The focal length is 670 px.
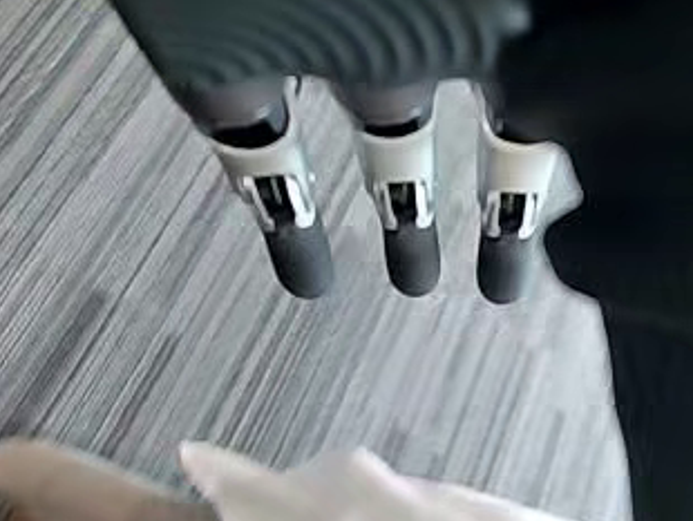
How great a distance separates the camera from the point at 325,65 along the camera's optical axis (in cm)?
8.3

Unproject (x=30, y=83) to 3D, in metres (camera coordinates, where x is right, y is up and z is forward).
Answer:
(-0.231, 0.125, 0.592)

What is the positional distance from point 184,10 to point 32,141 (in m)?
0.55

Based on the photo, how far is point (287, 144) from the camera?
14.1 cm

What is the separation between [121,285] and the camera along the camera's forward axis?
1.937 ft

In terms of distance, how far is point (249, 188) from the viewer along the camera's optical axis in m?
0.15

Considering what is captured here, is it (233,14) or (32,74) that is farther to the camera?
(32,74)

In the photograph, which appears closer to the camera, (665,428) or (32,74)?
(665,428)

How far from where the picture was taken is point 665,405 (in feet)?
0.18

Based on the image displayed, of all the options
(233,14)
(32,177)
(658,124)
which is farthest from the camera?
(32,177)

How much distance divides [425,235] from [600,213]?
11.3cm

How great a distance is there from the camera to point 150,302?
1.965 feet

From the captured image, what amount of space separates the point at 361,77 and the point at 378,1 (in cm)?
1.2

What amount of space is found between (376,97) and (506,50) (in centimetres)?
4.7

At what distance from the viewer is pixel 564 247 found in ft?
0.21

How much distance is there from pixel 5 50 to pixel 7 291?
17.9 centimetres

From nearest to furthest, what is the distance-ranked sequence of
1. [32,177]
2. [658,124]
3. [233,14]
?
[658,124]
[233,14]
[32,177]

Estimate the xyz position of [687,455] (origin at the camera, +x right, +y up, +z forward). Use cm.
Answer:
(3.1, -1.7, 5.6)

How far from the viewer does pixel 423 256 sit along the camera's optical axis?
175 mm

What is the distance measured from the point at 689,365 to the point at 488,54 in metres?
0.04

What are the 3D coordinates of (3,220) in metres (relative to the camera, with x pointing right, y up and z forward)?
(-0.246, 0.024, 0.562)

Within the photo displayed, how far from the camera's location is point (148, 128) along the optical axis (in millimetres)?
628
